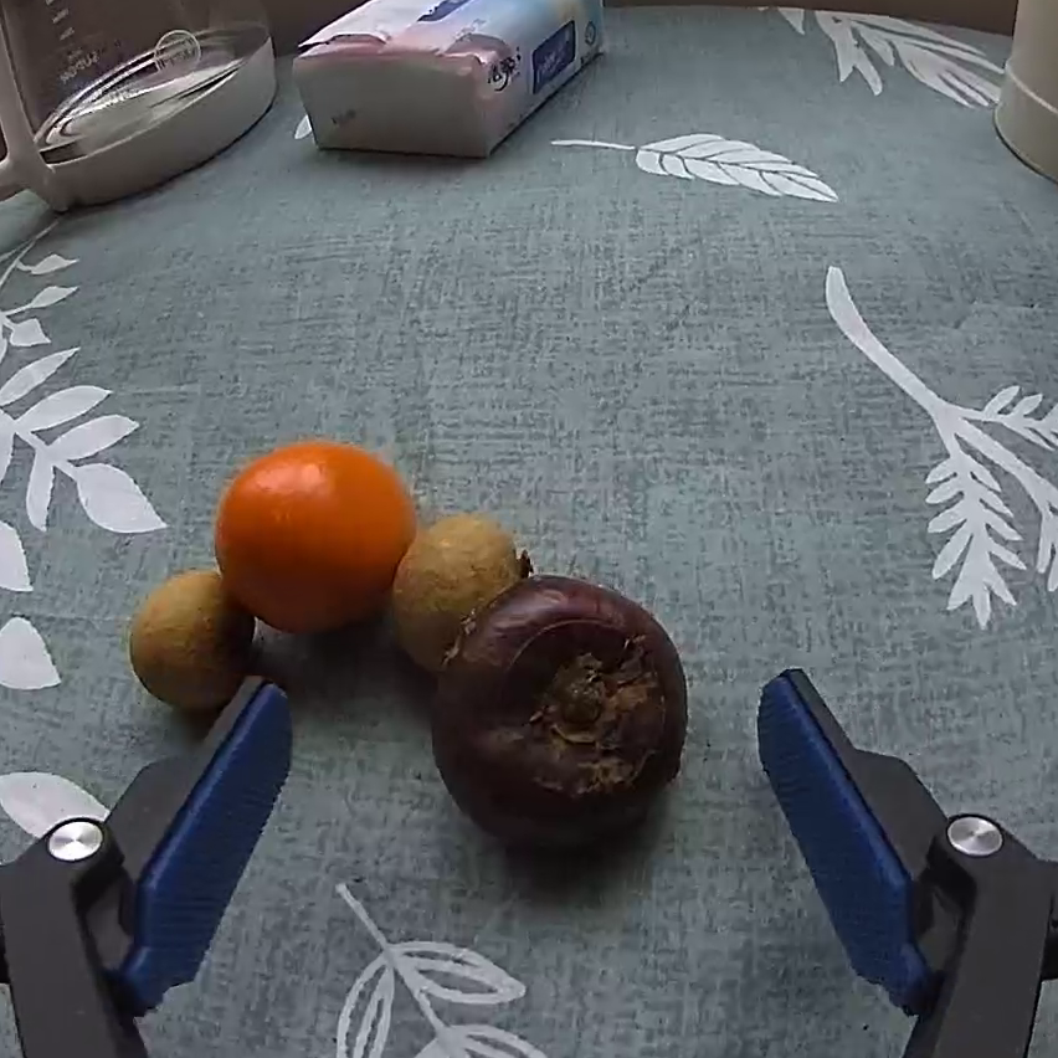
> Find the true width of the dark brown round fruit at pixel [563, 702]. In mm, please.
39 mm or so.
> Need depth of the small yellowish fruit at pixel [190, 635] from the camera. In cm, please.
13.4 cm from the camera.
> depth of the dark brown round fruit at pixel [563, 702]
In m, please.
About 0.111 m from the camera.
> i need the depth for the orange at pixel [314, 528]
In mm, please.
134 mm from the camera.
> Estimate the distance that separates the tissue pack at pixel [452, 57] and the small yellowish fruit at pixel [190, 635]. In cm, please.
The distance is about 22.4 cm.
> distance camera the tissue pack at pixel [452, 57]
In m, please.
Looks like 0.252 m.
